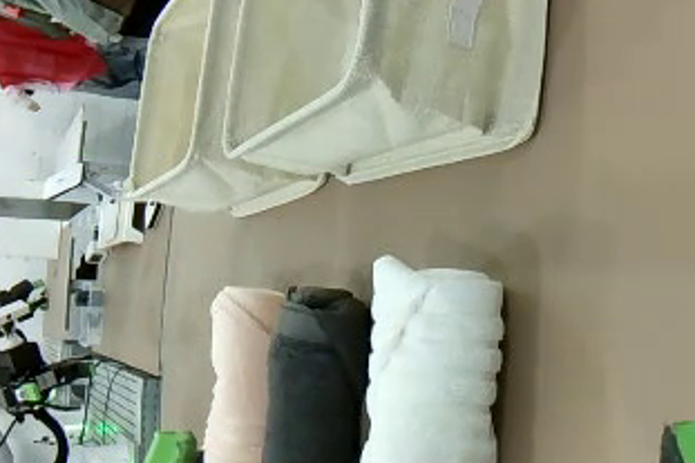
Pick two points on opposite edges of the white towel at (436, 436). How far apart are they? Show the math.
Physical size ≈ 7.6 cm
Endpoints: (369, 433), (494, 440)
Size in pixels = √((494 − 369)² + (440 − 433)²) = 125 px
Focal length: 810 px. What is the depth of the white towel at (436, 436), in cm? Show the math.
Distance from the camera = focal length × physical size ÷ size in pixels = 810 × 7.6 ÷ 125 = 49.2 cm
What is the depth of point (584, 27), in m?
0.484
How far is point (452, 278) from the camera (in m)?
0.484
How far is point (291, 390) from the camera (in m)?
0.618
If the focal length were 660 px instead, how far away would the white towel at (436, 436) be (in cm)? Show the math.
Distance from the camera = focal length × physical size ÷ size in pixels = 660 × 7.6 ÷ 125 = 40.1 cm
